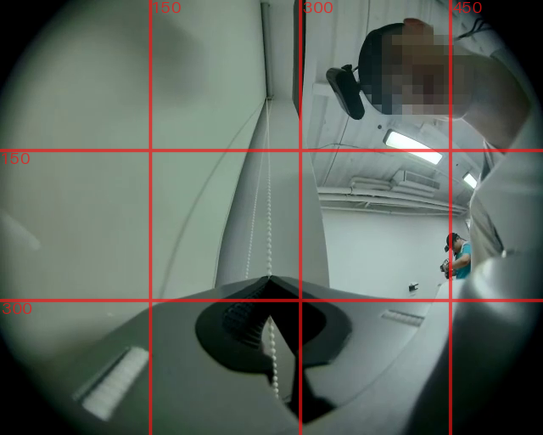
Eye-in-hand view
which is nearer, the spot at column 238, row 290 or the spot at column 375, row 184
the spot at column 238, row 290
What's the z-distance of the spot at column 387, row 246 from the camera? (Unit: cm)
around 171 cm
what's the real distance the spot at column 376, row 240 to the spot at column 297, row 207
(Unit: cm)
around 231 cm
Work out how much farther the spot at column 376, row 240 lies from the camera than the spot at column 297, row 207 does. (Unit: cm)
around 148 cm
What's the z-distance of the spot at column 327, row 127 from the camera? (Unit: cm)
around 122 cm
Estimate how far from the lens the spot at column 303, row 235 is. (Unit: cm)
around 26 cm
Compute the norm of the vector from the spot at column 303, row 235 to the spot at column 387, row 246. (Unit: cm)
around 247 cm
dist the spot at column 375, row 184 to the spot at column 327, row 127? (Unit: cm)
around 126 cm
